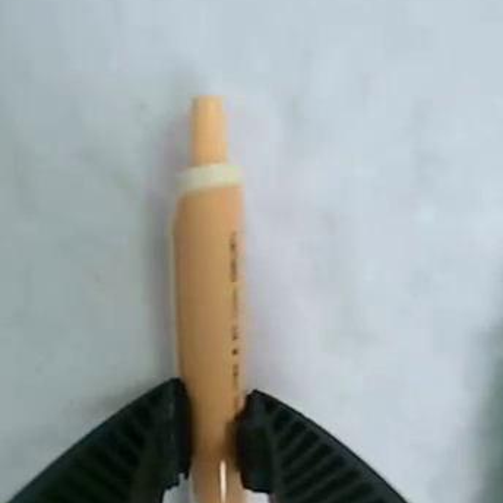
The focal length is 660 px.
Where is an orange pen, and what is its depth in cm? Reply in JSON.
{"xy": [208, 220], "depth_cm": 11.5}
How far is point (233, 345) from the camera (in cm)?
12.2
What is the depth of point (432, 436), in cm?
12.8
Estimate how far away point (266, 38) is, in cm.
11.1
